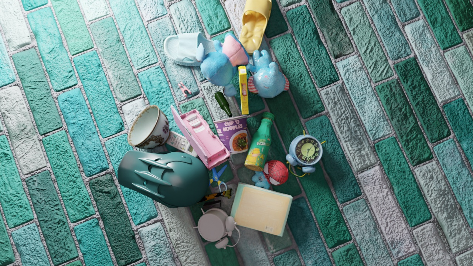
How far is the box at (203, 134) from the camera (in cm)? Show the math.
Edge pixels: (172, 105), (217, 166)
Actual size ≈ 25.0 cm
Size in pixels = √((217 − 172)² + (166 − 105)²) = 76 px
Focal length ≈ 340 px
Distance = focal length × actual size ÷ size in pixels = 340 × 25.0 ÷ 76 = 111.8 cm
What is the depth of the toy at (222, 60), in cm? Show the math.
Edge pixels: (227, 32), (227, 96)
Actual size ≈ 22.4 cm
Size in pixels = 96 − 32 = 64 px
Distance = focal length × actual size ÷ size in pixels = 340 × 22.4 ÷ 64 = 119.0 cm
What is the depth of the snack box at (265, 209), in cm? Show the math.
Edge pixels: (233, 201), (288, 216)
Actual size ≈ 19.6 cm
Size in pixels = √((288 − 233)² + (216 − 201)²) = 57 px
Distance = focal length × actual size ÷ size in pixels = 340 × 19.6 ÷ 57 = 116.9 cm
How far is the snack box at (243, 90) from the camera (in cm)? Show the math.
Edge pixels: (242, 66), (245, 114)
Actual size ≈ 16.9 cm
Size in pixels = √((245 − 242)² + (114 − 66)²) = 48 px
Distance = focal length × actual size ÷ size in pixels = 340 × 16.9 ÷ 48 = 119.7 cm
